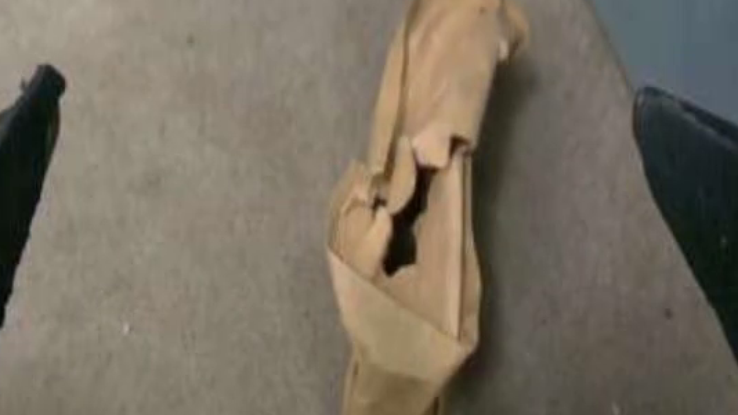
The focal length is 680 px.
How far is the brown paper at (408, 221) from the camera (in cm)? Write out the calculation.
True span ≈ 5.8 cm
Edges: (331, 209), (471, 232)
Apparent span = √((471 − 331)² + (232 − 209)²) = 142 px
Distance = focal length × true span / apparent span = 680 × 5.8 / 142 = 27.8 cm
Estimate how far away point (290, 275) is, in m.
0.33
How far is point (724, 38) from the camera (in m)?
0.25
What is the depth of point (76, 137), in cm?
39.2
